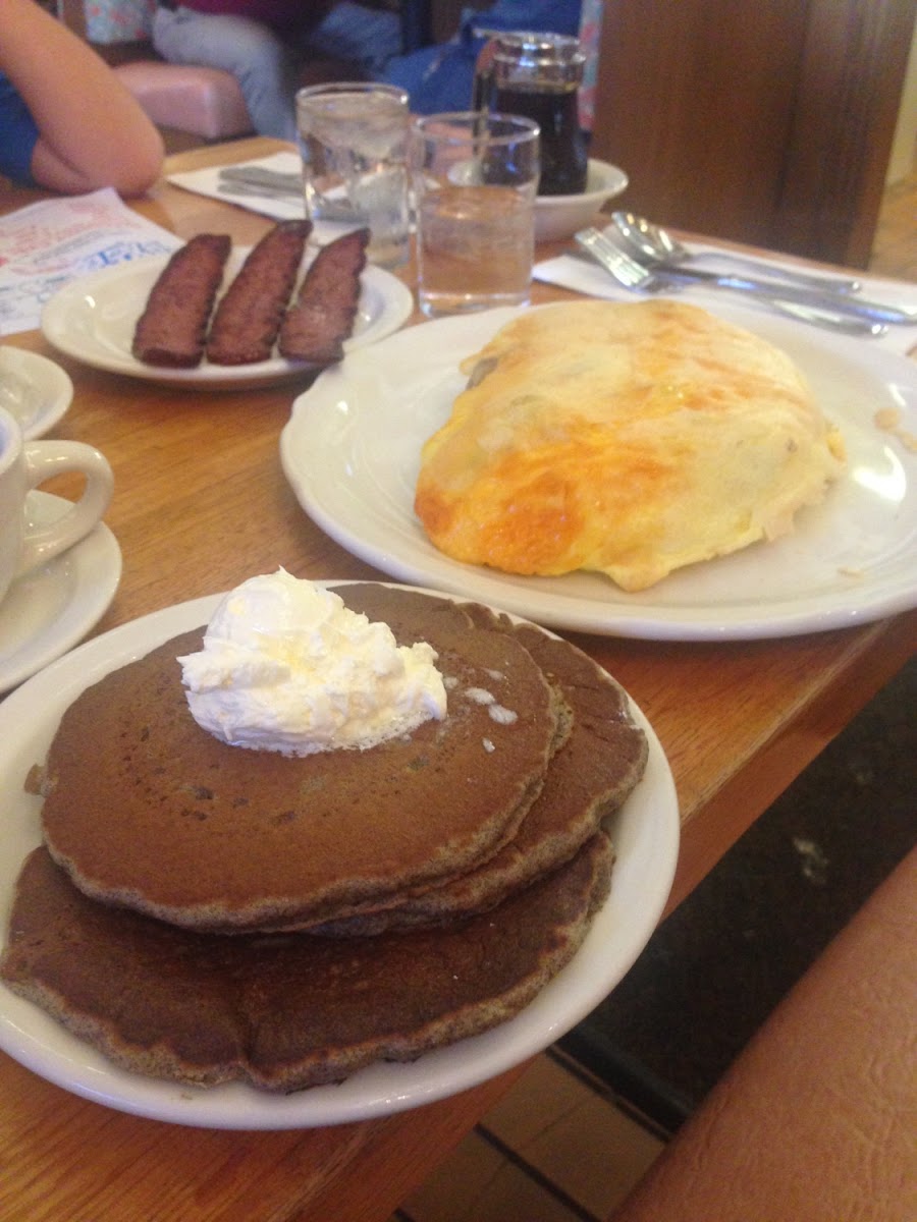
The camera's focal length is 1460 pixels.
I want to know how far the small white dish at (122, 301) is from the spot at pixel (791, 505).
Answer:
344 millimetres.
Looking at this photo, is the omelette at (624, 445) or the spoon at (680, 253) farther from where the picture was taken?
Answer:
The spoon.
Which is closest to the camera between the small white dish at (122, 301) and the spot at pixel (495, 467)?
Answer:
The spot at pixel (495, 467).
